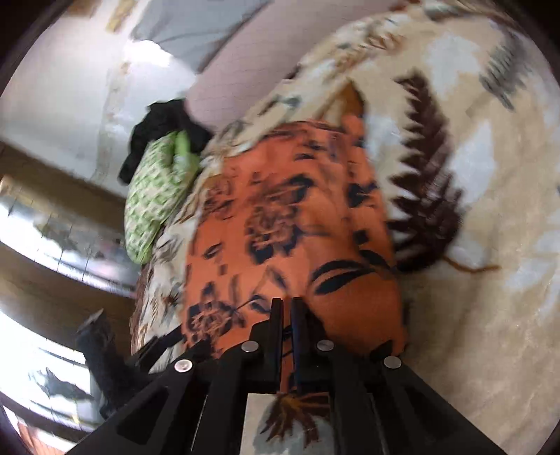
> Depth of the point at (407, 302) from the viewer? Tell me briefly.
The depth of the point at (407, 302) is 3.8 in.
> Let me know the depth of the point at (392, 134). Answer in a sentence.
From the look of it, the point at (392, 134) is 5.6 in from the camera.
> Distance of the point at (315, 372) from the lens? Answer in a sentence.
The image puts the point at (315, 372) at a depth of 2.7 in.
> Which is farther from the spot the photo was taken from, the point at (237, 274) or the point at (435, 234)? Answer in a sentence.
Between the point at (237, 274) and the point at (435, 234), the greater distance from the camera belongs to the point at (237, 274).
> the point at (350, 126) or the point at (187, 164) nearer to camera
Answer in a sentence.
Looking at the point at (350, 126) and the point at (187, 164), the camera sits closer to the point at (350, 126).
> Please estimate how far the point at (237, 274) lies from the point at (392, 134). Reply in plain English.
Straight-line distance, the point at (237, 274) to the point at (392, 134): 6.6 in.
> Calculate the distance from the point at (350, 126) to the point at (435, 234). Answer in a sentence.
As the crow flies, the point at (350, 126) to the point at (435, 234) is 4.9 in.
